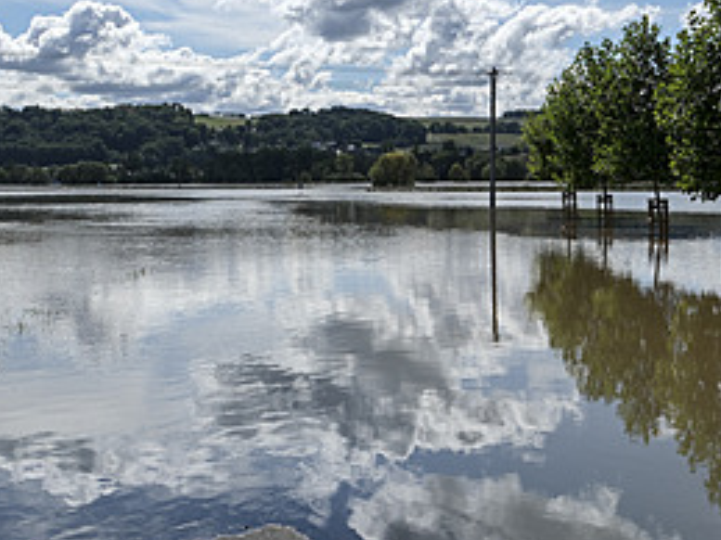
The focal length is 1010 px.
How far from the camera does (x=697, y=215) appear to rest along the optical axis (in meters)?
64.9

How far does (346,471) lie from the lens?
965 centimetres

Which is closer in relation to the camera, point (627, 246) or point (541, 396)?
point (541, 396)

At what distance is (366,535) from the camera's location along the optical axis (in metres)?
7.89

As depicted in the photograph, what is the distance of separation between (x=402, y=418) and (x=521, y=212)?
58.8 meters

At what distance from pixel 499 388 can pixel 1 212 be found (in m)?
66.8

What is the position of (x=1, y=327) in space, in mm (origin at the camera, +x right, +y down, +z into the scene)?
(-6595, 1026, 19107)

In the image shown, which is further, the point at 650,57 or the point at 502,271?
the point at 650,57

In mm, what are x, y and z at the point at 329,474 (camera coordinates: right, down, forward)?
(-272, 1901, 9584)

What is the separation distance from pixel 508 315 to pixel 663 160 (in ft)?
84.0

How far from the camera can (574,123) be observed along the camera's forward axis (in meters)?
51.9

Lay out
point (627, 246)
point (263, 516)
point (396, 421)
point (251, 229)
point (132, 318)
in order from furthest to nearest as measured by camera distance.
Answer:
point (251, 229) → point (627, 246) → point (132, 318) → point (396, 421) → point (263, 516)

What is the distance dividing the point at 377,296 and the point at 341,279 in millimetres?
3695

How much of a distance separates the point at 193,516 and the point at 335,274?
19.4m

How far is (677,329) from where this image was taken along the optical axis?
58.6 feet

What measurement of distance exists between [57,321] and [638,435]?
12447mm

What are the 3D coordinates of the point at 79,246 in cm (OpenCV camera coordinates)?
(-1077, -96, 3948)

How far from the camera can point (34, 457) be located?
408 inches

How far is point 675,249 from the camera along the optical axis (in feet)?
122

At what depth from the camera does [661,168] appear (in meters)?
42.6

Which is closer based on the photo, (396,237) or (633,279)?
(633,279)

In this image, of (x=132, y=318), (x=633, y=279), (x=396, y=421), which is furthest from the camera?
(x=633, y=279)

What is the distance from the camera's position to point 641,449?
10.1 m
